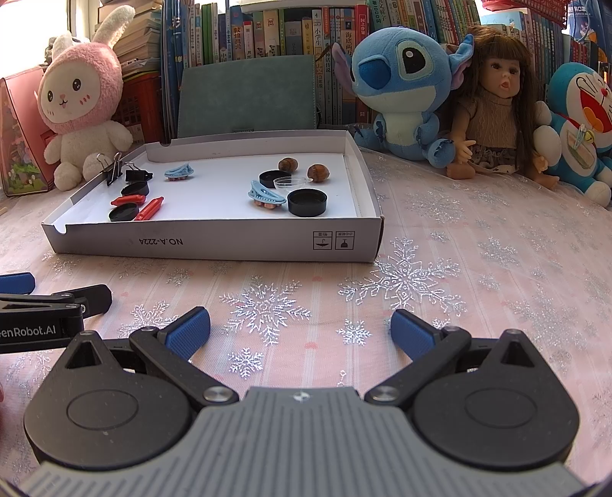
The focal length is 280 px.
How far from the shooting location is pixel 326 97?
17.27 inches

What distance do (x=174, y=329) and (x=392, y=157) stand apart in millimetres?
344

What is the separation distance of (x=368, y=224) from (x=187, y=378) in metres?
0.14

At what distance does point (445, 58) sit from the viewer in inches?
10.27

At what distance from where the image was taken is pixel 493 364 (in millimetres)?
57

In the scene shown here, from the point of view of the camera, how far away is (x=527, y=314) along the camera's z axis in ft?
0.48

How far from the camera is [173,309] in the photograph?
0.525 feet

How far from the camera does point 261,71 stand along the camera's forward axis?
371 mm

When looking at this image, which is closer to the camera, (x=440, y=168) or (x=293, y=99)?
(x=440, y=168)

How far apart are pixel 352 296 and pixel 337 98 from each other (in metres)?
0.39

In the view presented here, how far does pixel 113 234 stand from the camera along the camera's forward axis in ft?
0.60

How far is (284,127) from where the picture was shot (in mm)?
383

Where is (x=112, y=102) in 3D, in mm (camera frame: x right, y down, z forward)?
(-293, -217, 325)

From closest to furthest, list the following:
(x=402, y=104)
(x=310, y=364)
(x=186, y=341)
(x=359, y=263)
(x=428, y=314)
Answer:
(x=186, y=341)
(x=310, y=364)
(x=428, y=314)
(x=359, y=263)
(x=402, y=104)

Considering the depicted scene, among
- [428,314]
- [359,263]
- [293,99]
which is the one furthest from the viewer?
[293,99]

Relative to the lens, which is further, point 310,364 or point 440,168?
point 440,168

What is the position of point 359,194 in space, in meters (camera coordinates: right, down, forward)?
(0.049, -0.043, 0.243)

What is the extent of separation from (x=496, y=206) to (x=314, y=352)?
25.6 cm

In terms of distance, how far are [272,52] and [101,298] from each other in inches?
17.28

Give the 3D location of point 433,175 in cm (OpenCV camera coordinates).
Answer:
(15.8, -8.3, 31.6)

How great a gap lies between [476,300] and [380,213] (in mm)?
88

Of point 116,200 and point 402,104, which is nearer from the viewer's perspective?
point 116,200

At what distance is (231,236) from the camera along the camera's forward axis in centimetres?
18.0
